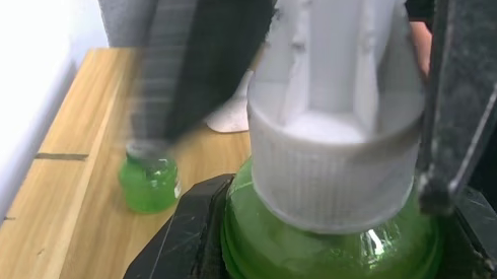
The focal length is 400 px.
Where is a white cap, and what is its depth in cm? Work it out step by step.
Pixel: (336, 92)
Endpoints: (256, 74), (419, 74)
Apparent size = 419 - 256 = 163 px
Real size ~ 2.3 cm
Depth = focal length * real size / apparent size = 400 * 2.3 / 163 = 5.6 cm
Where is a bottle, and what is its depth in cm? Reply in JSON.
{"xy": [332, 253], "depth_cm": 6.2}
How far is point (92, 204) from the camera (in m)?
0.294
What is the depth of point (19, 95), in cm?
34.5
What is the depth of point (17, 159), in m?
0.331
